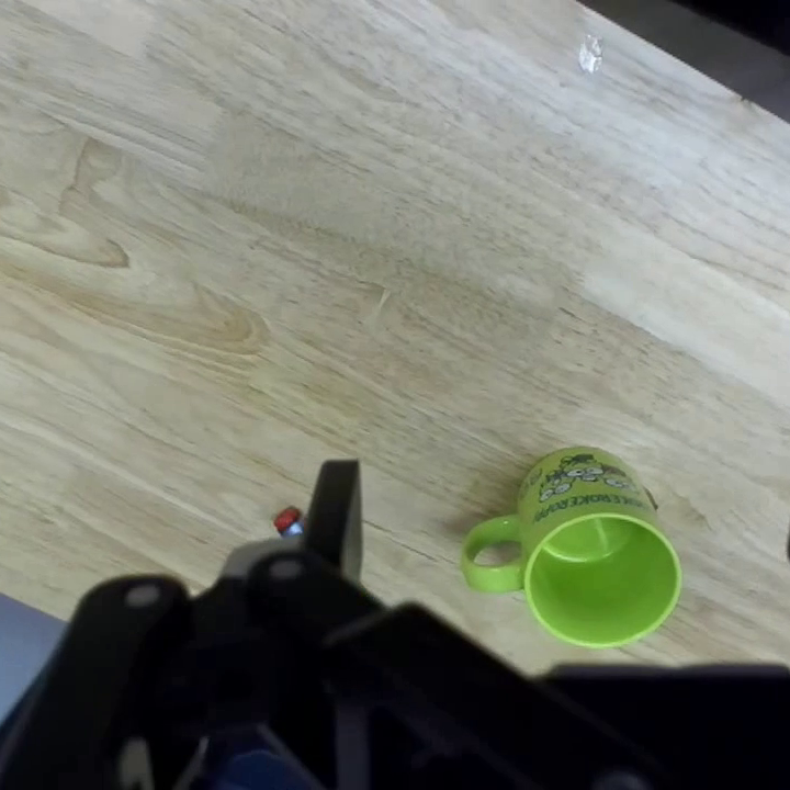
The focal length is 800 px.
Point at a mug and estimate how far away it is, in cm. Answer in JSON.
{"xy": [604, 576], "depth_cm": 51.0}
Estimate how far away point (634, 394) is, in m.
0.509
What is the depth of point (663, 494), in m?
0.530
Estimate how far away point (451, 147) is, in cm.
46.4
